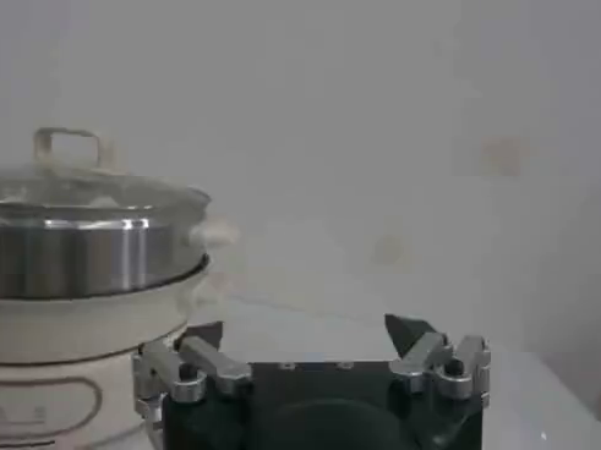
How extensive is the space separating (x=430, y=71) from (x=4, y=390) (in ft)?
2.219

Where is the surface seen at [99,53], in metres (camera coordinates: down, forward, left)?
(-0.322, 0.734, 0.377)

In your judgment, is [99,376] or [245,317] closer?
[99,376]

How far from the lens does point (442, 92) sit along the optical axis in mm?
650

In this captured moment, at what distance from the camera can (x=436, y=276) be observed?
27.59 inches

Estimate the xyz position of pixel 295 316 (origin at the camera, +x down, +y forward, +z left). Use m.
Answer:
(0.163, 0.713, 0.009)

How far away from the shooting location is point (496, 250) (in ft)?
2.223

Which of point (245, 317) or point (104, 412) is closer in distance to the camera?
point (104, 412)

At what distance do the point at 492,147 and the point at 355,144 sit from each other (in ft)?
0.719

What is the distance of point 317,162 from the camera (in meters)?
0.702

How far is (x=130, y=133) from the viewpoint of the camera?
0.750 m

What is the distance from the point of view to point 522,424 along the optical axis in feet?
1.619

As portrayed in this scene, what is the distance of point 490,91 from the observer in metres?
0.639

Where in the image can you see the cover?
(47,190)

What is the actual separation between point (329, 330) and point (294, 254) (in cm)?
15.2

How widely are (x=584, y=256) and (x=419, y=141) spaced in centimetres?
32.8

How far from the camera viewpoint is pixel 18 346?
30.4 centimetres
